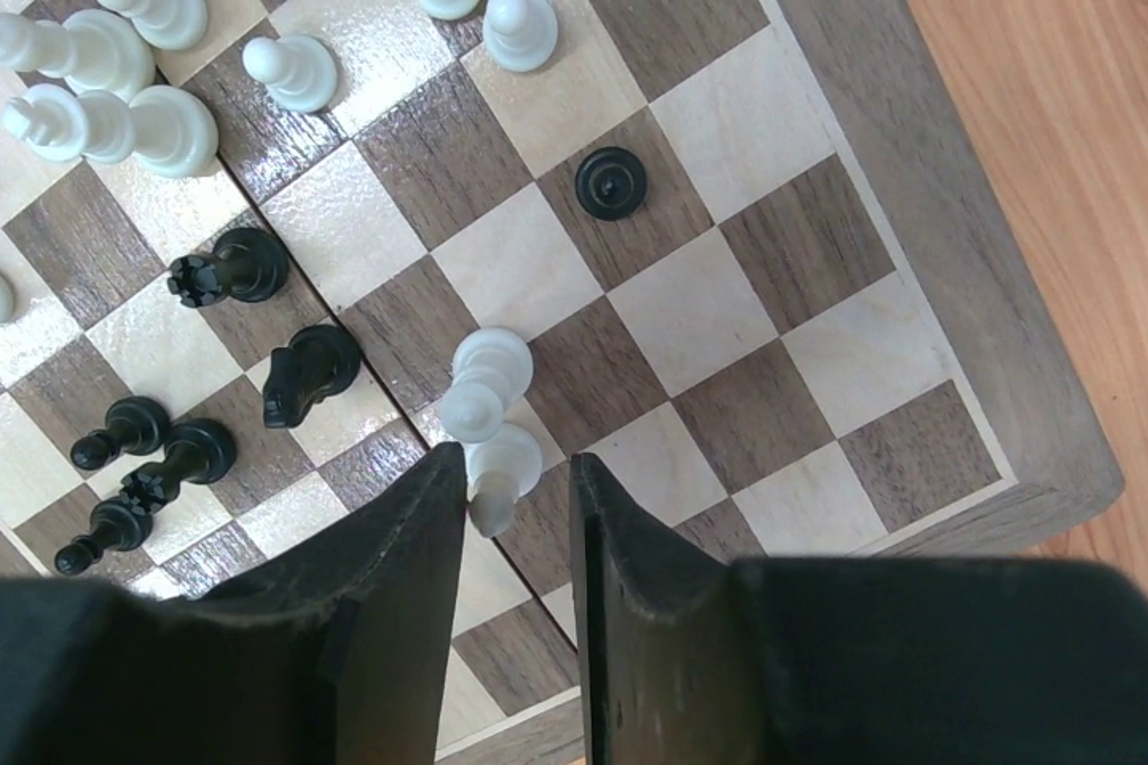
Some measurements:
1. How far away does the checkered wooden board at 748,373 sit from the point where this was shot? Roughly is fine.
17 centimetres.
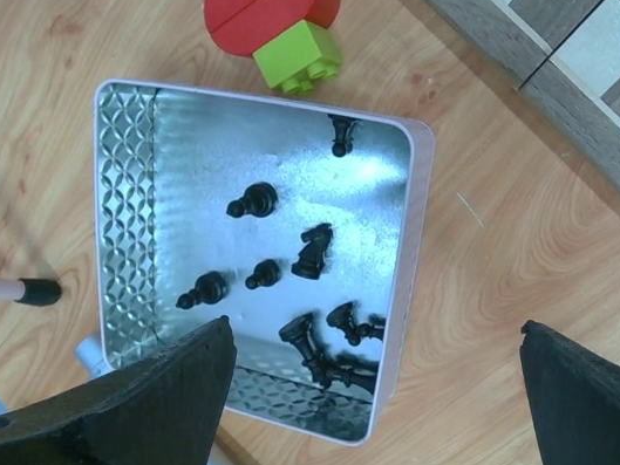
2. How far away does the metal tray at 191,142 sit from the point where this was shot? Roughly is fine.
30 centimetres.
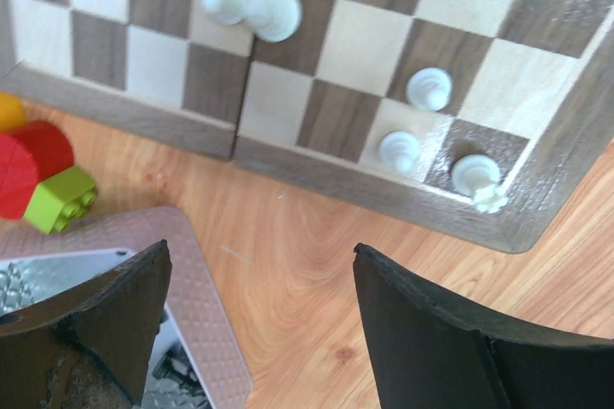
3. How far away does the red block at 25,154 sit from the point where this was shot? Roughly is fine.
21 centimetres.
